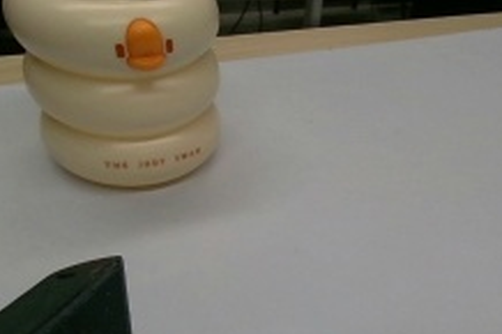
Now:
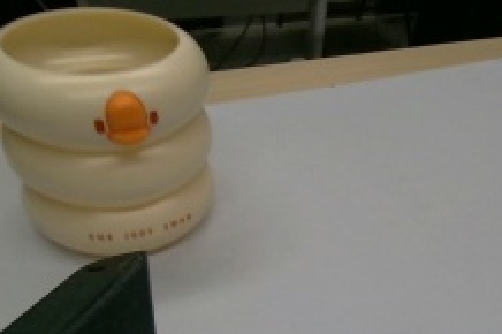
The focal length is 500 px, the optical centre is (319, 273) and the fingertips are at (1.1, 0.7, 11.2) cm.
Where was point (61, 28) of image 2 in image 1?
out of view
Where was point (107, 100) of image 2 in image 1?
[127, 25]
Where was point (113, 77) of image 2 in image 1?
[132, 6]
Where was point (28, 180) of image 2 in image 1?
[48, 109]
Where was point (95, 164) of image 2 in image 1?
[113, 92]
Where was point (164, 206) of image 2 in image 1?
[176, 138]
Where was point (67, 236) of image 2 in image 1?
[84, 166]
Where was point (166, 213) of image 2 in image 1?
[178, 145]
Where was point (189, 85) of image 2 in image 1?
[202, 19]
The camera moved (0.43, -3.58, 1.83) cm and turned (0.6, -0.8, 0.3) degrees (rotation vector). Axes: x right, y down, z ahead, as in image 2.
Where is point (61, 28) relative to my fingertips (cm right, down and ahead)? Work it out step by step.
Same point in image 1: out of view, so can't triangulate
Estimated depth ≈ 25.3 cm
Right of the camera ≈ -13.2 cm
Down from the camera ≈ -12.5 cm
Offset = (right, down, depth) - fingertips = (-13.2, -12.5, 25.3) - (1.1, 0.7, 11.2) = (-14.3, -13.2, 14.1) cm
Is that point where the fingertips would close? no
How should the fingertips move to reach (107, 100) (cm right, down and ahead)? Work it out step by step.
Same point in image 1: (127, 25)
Lens distortion: small
With the camera's turn undone = (127, 25) rotated by (-0.6, 0.8, -0.3) degrees = (135, 34)
Shift in y = 34 - 100 = -66 px
Pixels from centre = 34 - 273 = -239 px
Depth = (focal length × move down - pixels from centre × move ahead) / shift = (500 × (-3.58) - (-239) × 1.83) / (-66) = (-1790 - (-437.37)) / (-66) = -1352.63 / (-66) = 20.5 cm
Right of the camera = (x - centre x) × depth / focal length = (107 - 319) × 20.5 / 500 = -8.7 cm
Down from the camera = (y - centre y) × depth / focal length = (100 - 273) × 20.5 / 500 = -7.1 cm
Offset = (right, down, depth) - fingertips = (-8.7, -7.1, 20.5) - (1.1, 0.7, 11.2) = (-9.8, -7.8, 9.3) cm
Is that point where the fingertips would close? no
